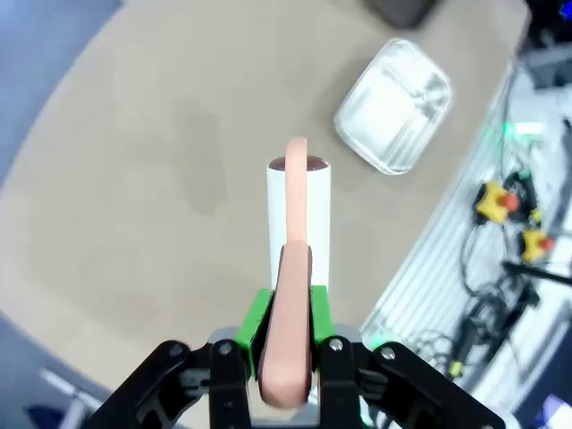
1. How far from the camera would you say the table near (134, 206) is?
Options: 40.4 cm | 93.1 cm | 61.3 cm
40.4 cm
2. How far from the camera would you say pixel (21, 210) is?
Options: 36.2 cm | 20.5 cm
36.2 cm
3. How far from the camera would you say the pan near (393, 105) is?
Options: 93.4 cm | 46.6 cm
46.6 cm
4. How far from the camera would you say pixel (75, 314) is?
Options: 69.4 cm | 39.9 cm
39.9 cm
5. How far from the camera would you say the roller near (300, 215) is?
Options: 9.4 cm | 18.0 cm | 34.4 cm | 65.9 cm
18.0 cm
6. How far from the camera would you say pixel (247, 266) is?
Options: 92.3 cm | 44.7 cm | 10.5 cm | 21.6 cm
44.7 cm
